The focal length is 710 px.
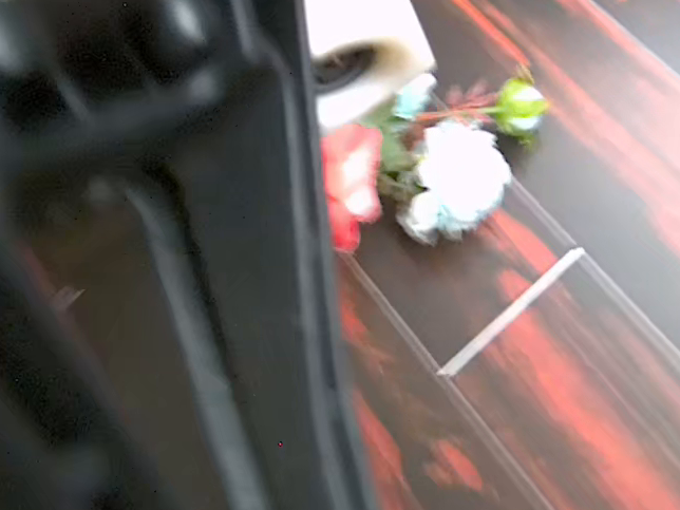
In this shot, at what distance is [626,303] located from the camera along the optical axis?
438 millimetres

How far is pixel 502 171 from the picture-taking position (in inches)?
16.37

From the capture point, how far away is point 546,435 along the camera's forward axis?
17.49 inches

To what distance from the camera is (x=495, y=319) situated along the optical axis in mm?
459

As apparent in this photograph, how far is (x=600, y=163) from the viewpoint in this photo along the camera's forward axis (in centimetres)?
45.1

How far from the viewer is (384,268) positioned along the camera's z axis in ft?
1.583

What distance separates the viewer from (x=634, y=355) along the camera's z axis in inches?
17.12
